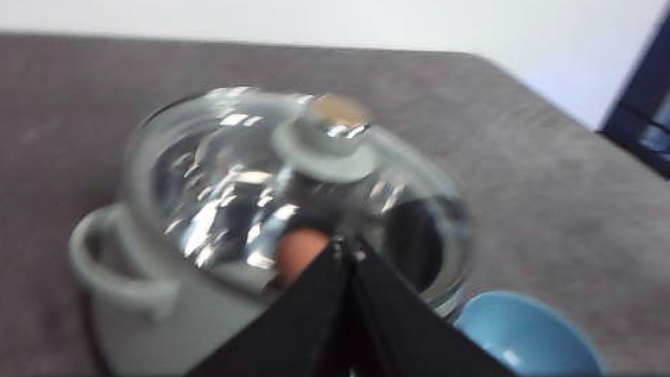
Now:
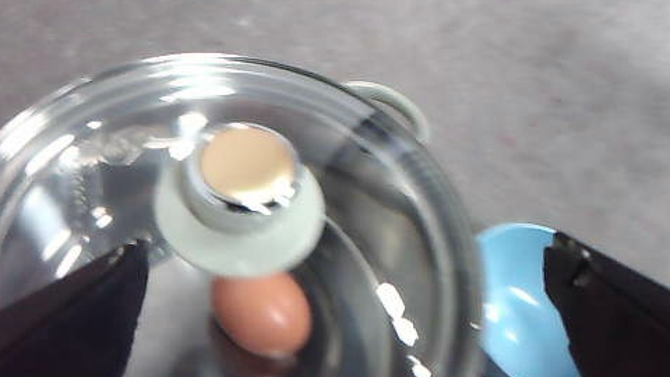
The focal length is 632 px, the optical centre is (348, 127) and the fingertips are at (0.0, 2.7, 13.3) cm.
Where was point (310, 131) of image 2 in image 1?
[383, 174]
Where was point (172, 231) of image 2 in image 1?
[284, 144]
